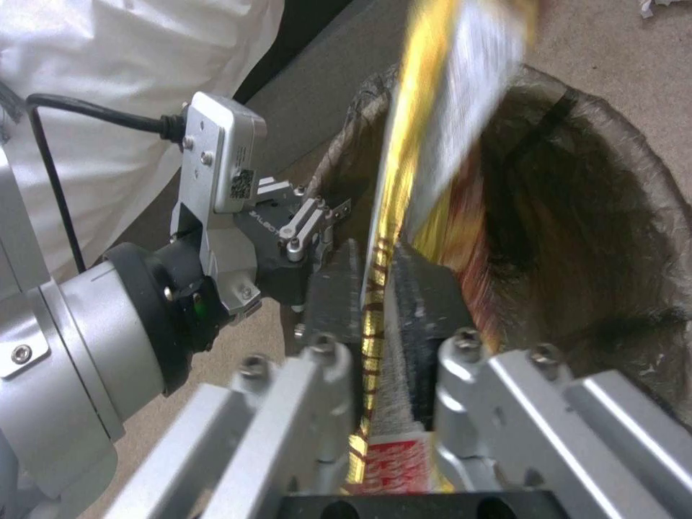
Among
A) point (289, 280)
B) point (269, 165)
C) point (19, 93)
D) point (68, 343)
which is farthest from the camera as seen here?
point (269, 165)

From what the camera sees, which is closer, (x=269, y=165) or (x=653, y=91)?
(x=653, y=91)

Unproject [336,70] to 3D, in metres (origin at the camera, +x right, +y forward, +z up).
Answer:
(-0.021, 0.782, 0.313)

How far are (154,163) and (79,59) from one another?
4.40 inches

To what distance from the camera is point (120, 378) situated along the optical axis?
19.9 cm

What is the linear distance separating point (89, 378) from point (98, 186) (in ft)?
1.053

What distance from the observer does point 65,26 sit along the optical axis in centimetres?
36.4

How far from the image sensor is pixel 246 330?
2.392 feet

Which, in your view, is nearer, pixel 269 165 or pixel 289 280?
pixel 289 280

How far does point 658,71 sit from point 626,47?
0.233 ft

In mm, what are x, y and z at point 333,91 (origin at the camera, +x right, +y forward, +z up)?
(-30, 813, 290)

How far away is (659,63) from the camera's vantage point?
0.611 meters

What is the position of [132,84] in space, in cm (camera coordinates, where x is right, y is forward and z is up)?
(-24.6, 40.3, 15.0)

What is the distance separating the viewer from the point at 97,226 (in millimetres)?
452

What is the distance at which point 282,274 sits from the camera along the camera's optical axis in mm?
253

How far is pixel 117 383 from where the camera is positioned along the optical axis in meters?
0.198

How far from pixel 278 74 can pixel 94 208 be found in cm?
43.9

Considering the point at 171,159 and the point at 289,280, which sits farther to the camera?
the point at 171,159

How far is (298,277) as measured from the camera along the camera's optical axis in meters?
0.255

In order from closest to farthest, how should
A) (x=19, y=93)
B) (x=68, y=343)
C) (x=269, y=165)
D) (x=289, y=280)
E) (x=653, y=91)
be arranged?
(x=68, y=343)
(x=289, y=280)
(x=19, y=93)
(x=653, y=91)
(x=269, y=165)

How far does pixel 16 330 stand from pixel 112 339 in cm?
4.0

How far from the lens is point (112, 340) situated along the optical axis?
0.644ft
